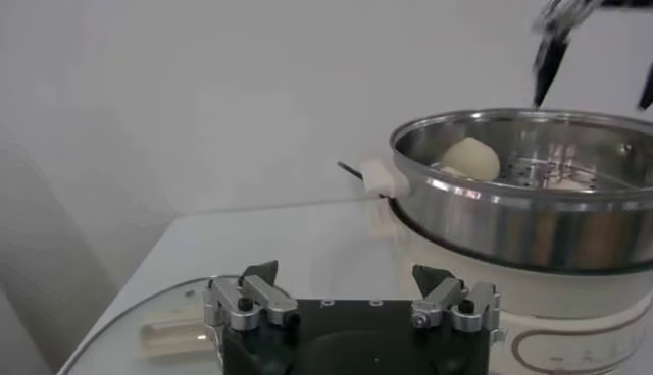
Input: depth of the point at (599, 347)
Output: 11.2 inches
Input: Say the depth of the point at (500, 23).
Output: 22.9 inches
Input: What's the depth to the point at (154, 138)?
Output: 25.4 inches
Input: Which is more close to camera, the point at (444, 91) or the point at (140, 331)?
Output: the point at (140, 331)
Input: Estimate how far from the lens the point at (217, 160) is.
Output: 26.3 inches
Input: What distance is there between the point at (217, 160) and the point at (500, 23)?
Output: 22.7 inches
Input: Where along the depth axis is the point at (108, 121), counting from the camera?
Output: 24.6 inches
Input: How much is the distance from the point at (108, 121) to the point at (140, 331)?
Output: 17.3 inches
